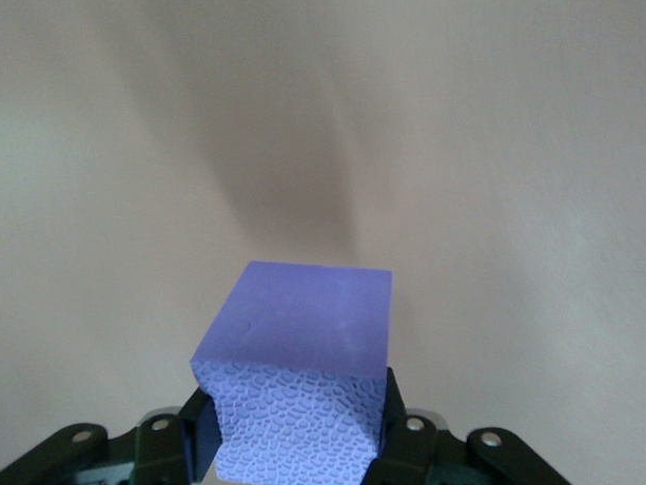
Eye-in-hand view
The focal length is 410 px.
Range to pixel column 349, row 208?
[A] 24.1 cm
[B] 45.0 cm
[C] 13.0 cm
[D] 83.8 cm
A
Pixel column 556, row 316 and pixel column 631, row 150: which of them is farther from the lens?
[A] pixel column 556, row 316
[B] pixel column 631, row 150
A
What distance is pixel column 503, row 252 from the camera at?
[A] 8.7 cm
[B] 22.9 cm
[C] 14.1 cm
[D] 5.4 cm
B
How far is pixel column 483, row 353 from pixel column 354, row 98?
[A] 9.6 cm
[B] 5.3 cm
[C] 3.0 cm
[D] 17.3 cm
D
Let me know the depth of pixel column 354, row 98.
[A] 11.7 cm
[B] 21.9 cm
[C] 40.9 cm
B
